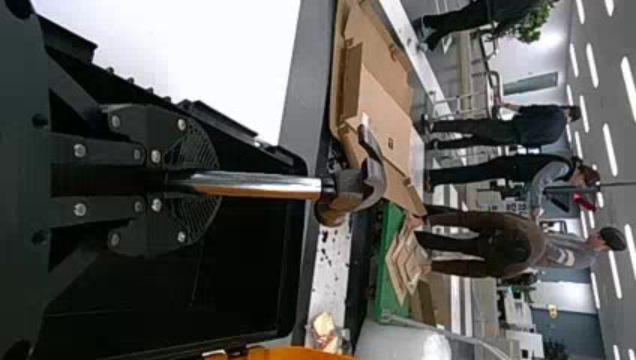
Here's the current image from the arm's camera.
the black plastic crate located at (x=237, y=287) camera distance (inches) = 13.8
